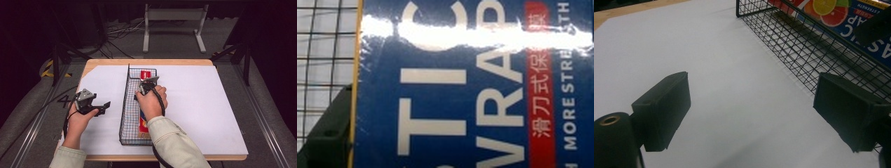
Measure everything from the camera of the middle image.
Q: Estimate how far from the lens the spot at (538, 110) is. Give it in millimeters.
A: Approximately 69 mm
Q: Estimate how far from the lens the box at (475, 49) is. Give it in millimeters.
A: Approximately 70 mm
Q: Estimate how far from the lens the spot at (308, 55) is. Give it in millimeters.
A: Approximately 162 mm
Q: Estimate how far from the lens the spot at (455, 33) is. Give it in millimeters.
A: Approximately 70 mm
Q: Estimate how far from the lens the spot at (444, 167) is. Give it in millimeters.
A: Approximately 67 mm
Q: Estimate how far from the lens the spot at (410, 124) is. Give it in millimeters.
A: Approximately 68 mm
